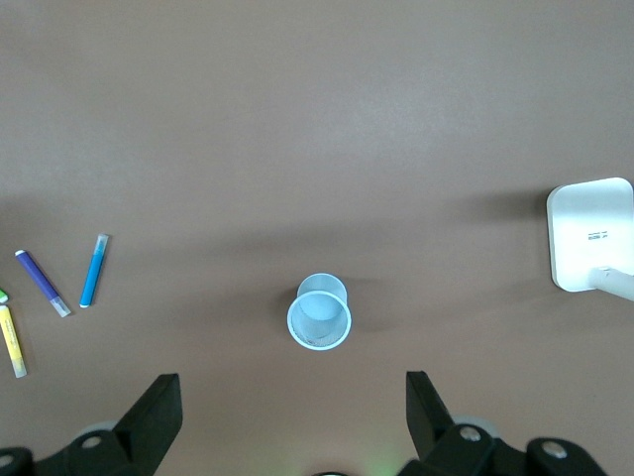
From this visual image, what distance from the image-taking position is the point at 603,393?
2.092 ft

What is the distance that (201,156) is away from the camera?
0.604 m

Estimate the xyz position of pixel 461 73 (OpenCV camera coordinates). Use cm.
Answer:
(20.9, -24.4, 56.1)

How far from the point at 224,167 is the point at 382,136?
0.251 meters

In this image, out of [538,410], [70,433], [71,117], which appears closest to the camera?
[71,117]

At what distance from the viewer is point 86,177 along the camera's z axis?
2.035 ft

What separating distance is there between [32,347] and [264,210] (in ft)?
1.624

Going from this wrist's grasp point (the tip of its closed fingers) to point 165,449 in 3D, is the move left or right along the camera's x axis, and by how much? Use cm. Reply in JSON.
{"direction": "left", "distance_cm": 4.3}

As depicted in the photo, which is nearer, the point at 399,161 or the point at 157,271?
the point at 399,161

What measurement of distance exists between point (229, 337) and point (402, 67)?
1.684ft

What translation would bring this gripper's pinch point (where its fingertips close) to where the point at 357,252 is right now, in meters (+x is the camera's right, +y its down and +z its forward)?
(0.071, -0.039, 0.454)

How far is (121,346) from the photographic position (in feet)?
2.204

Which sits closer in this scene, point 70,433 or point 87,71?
point 87,71

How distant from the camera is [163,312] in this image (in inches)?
25.80

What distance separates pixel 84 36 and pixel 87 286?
1.295 feet

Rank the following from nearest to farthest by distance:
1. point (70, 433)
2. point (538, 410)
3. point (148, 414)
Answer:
point (148, 414) → point (538, 410) → point (70, 433)

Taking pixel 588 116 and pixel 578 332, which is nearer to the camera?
pixel 588 116

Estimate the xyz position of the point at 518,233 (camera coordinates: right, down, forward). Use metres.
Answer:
(0.312, -0.010, 0.598)

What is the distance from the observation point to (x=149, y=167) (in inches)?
24.07

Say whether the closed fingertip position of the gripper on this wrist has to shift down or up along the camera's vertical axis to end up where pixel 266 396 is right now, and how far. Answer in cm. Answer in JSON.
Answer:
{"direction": "down", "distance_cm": 21.6}

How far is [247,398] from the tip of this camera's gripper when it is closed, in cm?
57.0

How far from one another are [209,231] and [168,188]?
94 mm

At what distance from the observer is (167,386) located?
0.137 m

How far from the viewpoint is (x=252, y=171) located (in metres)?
0.604

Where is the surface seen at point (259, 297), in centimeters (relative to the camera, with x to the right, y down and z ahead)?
(-10.1, 9.6, 64.1)

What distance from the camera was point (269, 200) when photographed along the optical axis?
61.1 centimetres

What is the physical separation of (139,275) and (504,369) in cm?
63.6
